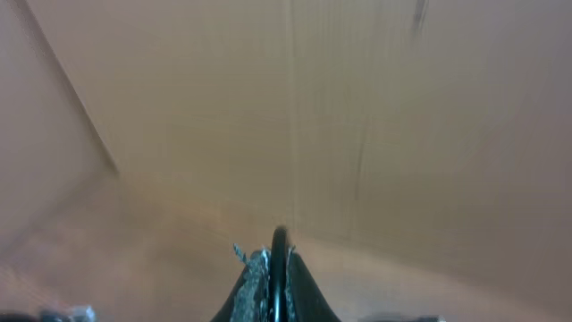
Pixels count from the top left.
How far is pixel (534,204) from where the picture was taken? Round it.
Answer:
It's 47 cm away.
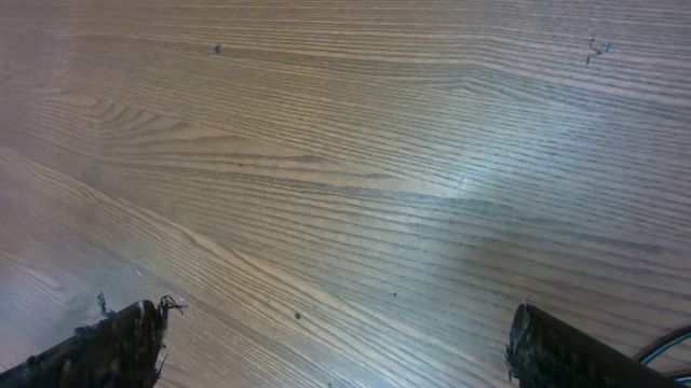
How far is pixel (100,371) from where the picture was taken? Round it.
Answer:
It's 7 cm away.
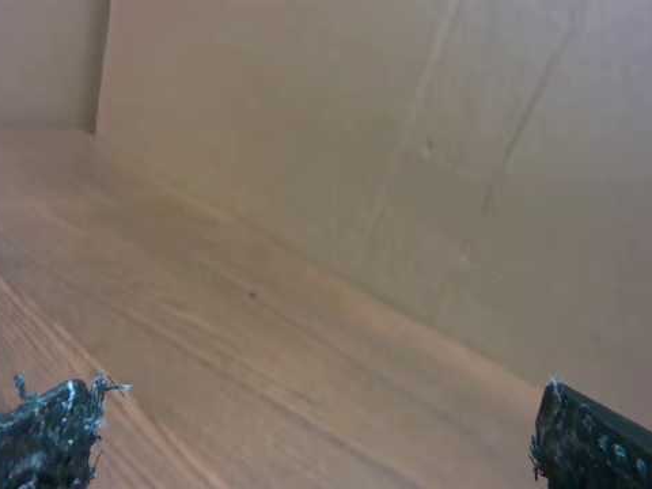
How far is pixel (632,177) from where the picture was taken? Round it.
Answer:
It's 47 cm away.
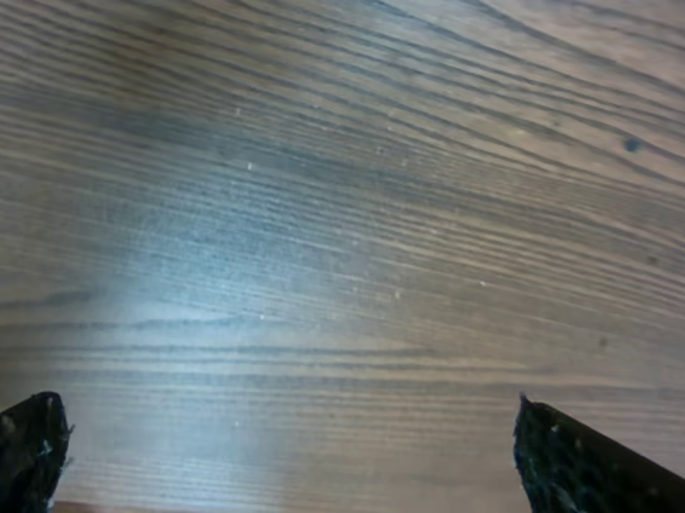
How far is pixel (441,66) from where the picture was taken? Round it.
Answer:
It's 18 cm away.
